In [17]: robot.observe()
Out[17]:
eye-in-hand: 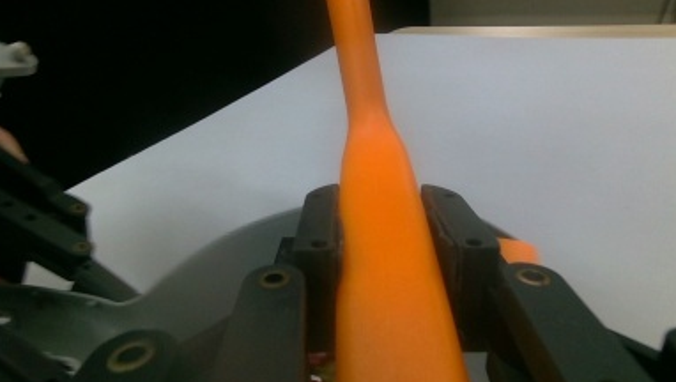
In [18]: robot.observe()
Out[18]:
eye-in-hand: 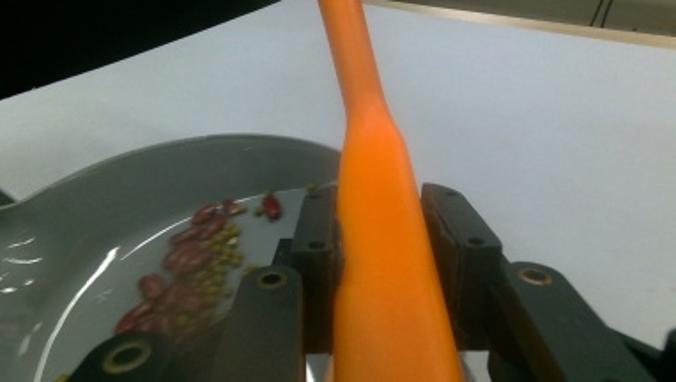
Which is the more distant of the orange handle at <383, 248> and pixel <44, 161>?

Pixel <44, 161>.

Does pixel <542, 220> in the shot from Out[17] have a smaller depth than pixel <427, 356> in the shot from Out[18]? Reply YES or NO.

NO.

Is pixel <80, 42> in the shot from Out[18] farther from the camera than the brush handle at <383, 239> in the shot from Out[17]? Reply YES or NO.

YES.

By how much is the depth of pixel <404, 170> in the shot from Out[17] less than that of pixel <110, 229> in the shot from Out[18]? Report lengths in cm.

7.1 centimetres.

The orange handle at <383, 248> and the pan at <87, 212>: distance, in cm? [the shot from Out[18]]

Approximately 15.4 centimetres.

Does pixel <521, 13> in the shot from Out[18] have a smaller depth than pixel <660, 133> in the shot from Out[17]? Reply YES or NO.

NO.

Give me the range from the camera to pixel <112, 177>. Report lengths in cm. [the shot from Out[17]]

Approximately 33.7 centimetres.

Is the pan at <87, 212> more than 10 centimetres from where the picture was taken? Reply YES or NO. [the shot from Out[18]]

YES.

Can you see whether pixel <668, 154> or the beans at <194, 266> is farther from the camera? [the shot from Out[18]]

Pixel <668, 154>.

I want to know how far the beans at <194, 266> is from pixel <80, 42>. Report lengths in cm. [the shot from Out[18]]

Approximately 70.8 centimetres.

